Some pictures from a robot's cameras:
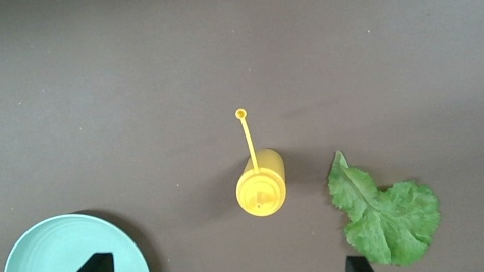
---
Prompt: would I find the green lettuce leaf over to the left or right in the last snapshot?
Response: right

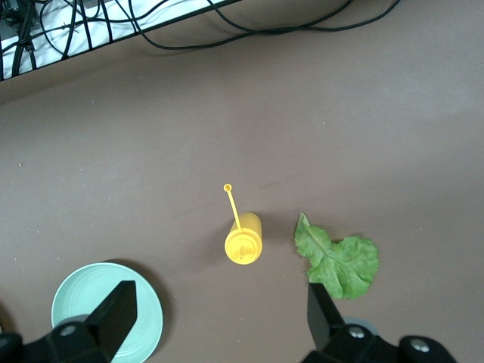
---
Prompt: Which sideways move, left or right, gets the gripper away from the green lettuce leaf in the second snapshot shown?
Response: left

